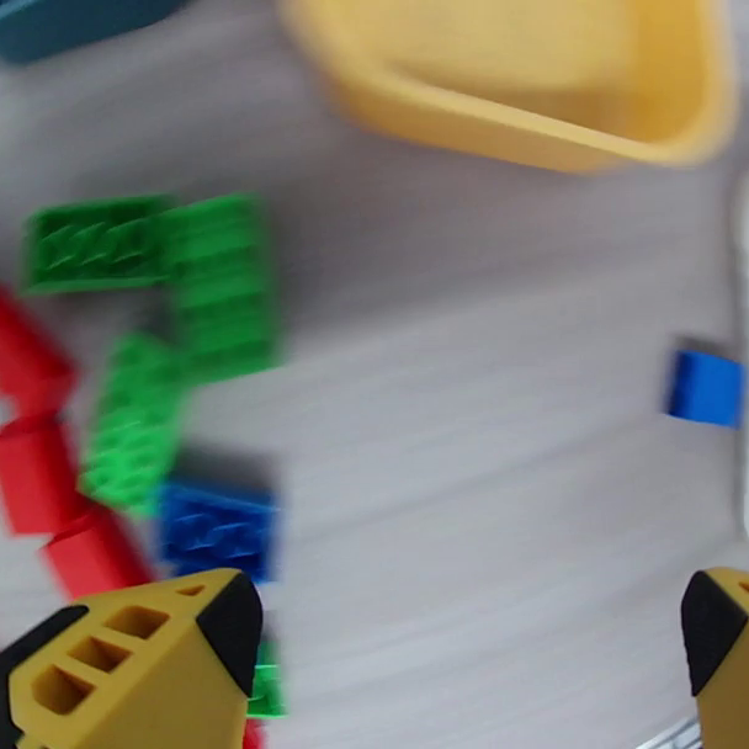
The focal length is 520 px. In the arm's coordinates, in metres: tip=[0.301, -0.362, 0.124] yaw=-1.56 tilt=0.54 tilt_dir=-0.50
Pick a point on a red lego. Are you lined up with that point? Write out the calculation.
Red lego: pixel (32, 463)
Spot straight below the gripper: (372, 488)
Gap right in the image ≈ -0.134 m
Gap up in the image ≈ 0.012 m
Image right, in the arm's axes = (cos(yaw), sin(yaw)) = (cos(-1.56), sin(-1.56)) = (0.011, -1.000)
Image up, in the arm's axes = (-sin(yaw), cos(yaw)) = (1.000, 0.011)
Move = gap right · image right + gap up · image up = -0.134 · (0.011, -1.000) + 0.012 · (1.000, 0.011) = (0.011, 0.134) m
New position = tip + move = (0.301, -0.362) + (0.011, 0.134) = (0.312, -0.228) m
Length of the move = √(0.011² + 0.134²) = 0.134 m
Lined up (within 0.02 m)? 0.134 ≥ 0.02, so no
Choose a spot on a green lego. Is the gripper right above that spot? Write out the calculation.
Green lego: pixel (128, 458)
Spot straight below the gripper: (372, 488)
Gap right in the image ≈ -0.093 m
Gap up in the image ≈ 0.015 m
Image right, in the arm's axes = (cos(yaw), sin(yaw)) = (cos(-1.56), sin(-1.56)) = (0.011, -1.000)
Image up, in the arm's axes = (-sin(yaw), cos(yaw)) = (1.000, 0.011)
Move = gap right · image right + gap up · image up = -0.093 · (0.011, -1.000) + 0.015 · (1.000, 0.011) = (0.014, 0.093) m
New position = tip + move = (0.301, -0.362) + (0.014, 0.093) = (0.315, -0.269) m
Length of the move = √(0.014² + 0.093²) = 0.094 m
Lined up (within 0.02 m)? 0.094 ≥ 0.02, so no
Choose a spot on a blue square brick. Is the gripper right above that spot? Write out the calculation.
Blue square brick: pixel (710, 383)
Spot straight below the gripper: (372, 488)
Gap right in the image ≈ 0.154 m
Gap up in the image ≈ 0.041 m
Image right, in the arm's axes = (cos(yaw), sin(yaw)) = (cos(-1.56), sin(-1.56)) = (0.011, -1.000)
Image up, in the arm's axes = (-sin(yaw), cos(yaw)) = (1.000, 0.011)
Move = gap right · image right + gap up · image up = 0.154 · (0.011, -1.000) + 0.041 · (1.000, 0.011) = (0.043, -0.154) m
New position = tip + move = (0.301, -0.362) + (0.043, -0.154) = (0.344, -0.516) m
Length of the move = √(0.043² + (-0.154)²) = 0.160 m
Lined up (within 0.02 m)? 0.160 ≥ 0.02, so no
